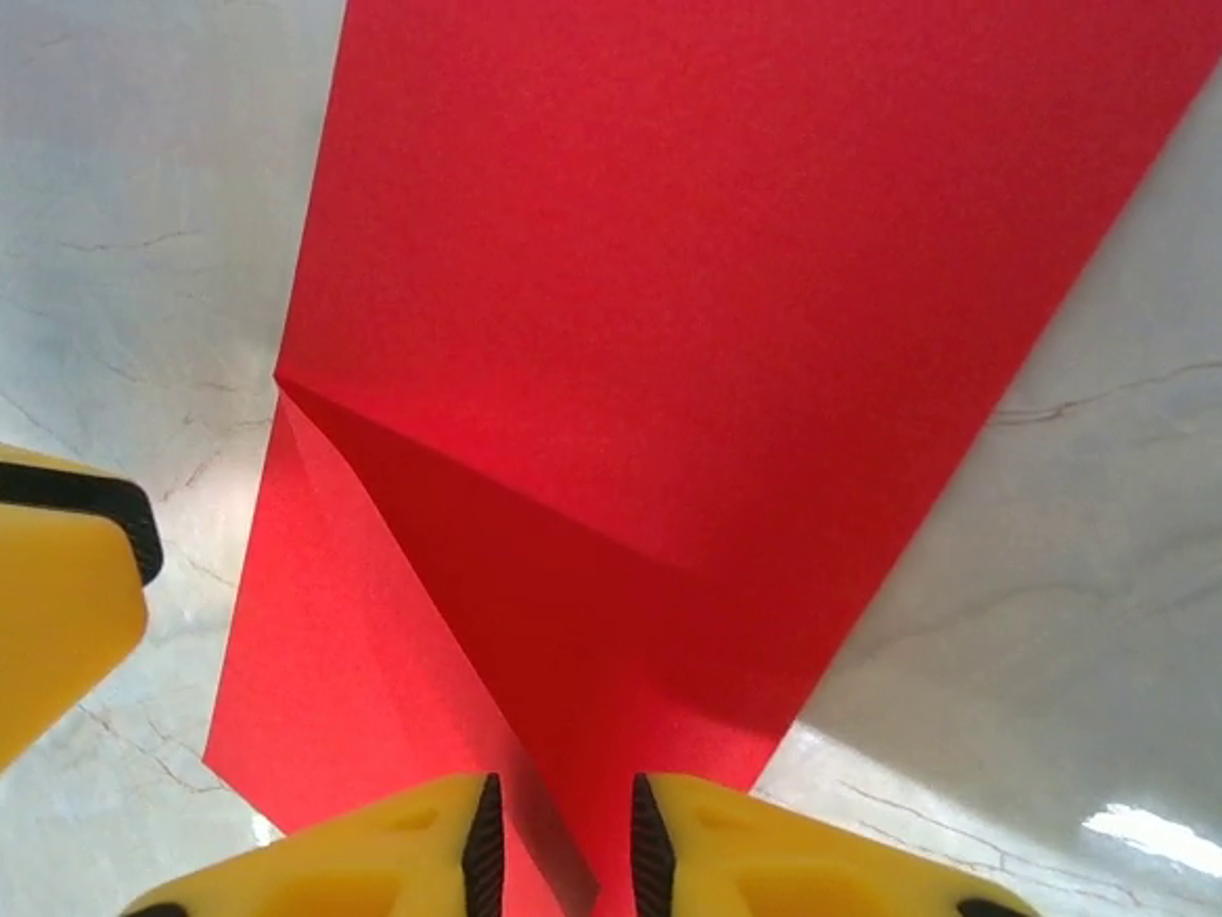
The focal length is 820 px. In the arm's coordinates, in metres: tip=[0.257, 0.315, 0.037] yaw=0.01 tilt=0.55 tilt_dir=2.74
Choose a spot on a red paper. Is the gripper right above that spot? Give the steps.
Red paper: pixel (672, 294)
Spot straight below the gripper: (653, 719)
Error right in the image ≈ 0.003 m
Error up in the image ≈ 0.057 m
Image right, in the arm's axes = (cos(yaw), sin(yaw)) = (cos(0.01), sin(0.01)) = (1.000, 0.010)
Image up, in the arm's axes = (-sin(yaw), cos(yaw)) = (-0.010, 1.000)
Move = error right × image right + error up × image up = 0.003 × (1.000, 0.010) + 0.057 × (-0.010, 1.000) = (0.002, 0.057) m
Goal = tip + move = (0.257, 0.315) + (0.002, 0.057) = (0.259, 0.372) m
Length of the move = √(0.002² + 0.057²) = 0.057 m
Lined up (within 0.02 m)? 0.057 ≥ 0.02, so no
